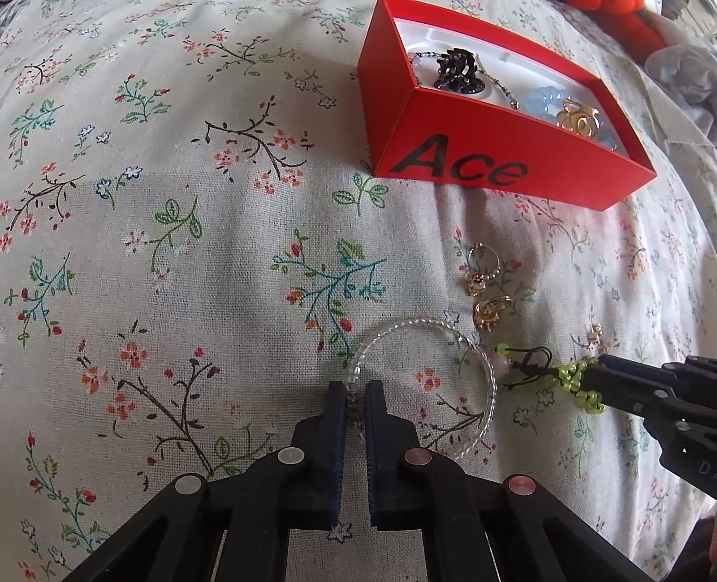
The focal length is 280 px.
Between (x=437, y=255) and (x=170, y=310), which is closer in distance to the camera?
(x=170, y=310)

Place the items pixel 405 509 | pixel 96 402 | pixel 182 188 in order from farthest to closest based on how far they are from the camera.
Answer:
pixel 182 188, pixel 96 402, pixel 405 509

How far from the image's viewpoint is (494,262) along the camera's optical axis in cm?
15.5

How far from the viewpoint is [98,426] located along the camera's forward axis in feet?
0.288

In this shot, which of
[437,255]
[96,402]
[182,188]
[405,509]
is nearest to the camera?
[405,509]

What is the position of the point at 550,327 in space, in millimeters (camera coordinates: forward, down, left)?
(142, 12, -93)

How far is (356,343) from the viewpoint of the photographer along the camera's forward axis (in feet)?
0.414

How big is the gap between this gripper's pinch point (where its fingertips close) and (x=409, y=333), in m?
0.030

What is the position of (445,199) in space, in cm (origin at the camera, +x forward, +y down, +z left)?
(15.8, -5.2, -4.3)

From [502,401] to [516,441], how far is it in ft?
0.069

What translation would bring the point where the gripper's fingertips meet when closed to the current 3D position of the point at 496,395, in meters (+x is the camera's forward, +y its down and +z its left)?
(0.006, 0.008, -0.062)

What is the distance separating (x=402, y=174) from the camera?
0.489ft

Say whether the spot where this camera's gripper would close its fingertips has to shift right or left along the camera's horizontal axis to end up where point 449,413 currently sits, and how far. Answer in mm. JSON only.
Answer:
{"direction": "right", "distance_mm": 37}

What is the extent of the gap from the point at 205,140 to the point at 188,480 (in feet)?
0.445

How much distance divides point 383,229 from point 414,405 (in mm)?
76

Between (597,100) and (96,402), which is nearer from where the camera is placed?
(96,402)

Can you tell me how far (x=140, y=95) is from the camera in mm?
126

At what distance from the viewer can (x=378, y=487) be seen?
2.68 inches

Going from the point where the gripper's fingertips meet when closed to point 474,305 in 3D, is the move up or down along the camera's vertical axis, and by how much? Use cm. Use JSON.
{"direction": "up", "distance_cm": 3.3}

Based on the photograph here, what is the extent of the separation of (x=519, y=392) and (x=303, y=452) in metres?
0.106

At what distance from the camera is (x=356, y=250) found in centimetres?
13.5

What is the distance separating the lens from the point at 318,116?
0.489ft

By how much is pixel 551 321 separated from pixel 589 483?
9.0cm

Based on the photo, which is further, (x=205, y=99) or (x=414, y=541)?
(x=205, y=99)

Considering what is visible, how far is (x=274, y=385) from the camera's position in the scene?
0.375 feet

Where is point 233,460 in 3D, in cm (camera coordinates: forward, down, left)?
(10.2, 5.7, 4.5)

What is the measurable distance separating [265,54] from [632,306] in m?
0.290
